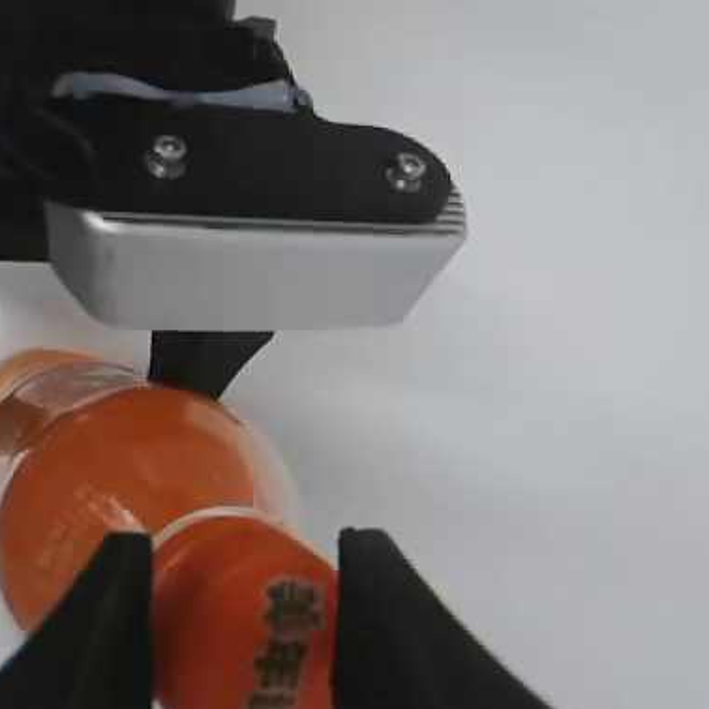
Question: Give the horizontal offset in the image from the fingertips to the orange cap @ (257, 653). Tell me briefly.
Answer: Just about 0.001m right.

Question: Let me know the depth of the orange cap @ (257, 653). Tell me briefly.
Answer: Approximately 0.112m.

